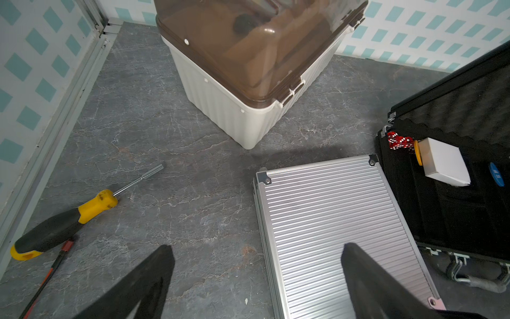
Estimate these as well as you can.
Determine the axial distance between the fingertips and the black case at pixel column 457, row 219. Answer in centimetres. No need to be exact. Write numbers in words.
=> Seventeen centimetres
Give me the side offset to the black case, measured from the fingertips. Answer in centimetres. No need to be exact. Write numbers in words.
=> Right by thirty-five centimetres
